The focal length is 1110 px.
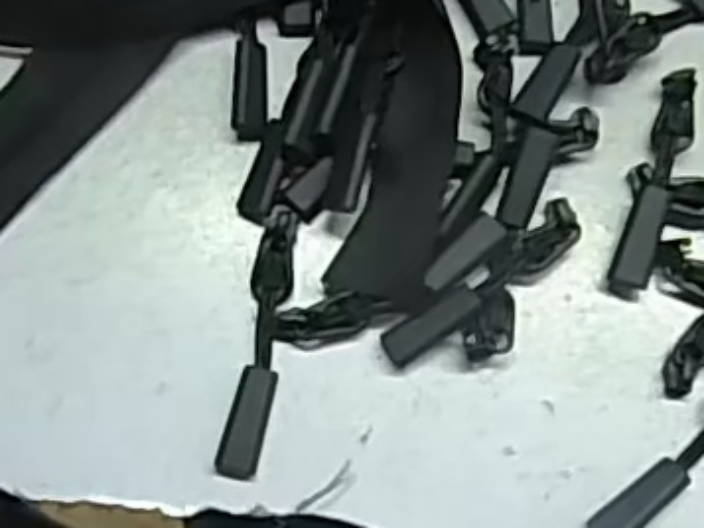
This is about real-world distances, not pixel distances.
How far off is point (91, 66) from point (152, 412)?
8.7cm

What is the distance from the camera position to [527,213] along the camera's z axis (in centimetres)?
25.9

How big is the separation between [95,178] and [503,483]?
0.12m

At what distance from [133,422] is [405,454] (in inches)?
2.45

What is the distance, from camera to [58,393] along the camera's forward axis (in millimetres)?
255

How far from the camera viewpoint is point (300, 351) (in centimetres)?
25.6

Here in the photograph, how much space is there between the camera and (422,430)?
9.86 inches

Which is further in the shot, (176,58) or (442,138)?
(176,58)

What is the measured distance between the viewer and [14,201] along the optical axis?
10.61 inches

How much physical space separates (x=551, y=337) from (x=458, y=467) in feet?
0.12

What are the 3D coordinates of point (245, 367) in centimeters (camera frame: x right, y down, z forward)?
(-2.4, 2.4, 25.2)

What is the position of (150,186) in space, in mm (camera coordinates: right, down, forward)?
(-48, -19, 269)

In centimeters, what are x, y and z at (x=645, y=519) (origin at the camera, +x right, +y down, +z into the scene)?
(6.4, 5.6, 23.8)

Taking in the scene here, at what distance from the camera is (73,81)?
27.4 centimetres

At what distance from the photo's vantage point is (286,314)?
253 mm

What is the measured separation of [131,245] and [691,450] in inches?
5.42

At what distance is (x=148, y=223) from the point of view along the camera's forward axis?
0.871ft

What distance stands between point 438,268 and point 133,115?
0.09 metres

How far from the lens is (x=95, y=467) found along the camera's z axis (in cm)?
25.1

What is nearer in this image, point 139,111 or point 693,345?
point 693,345
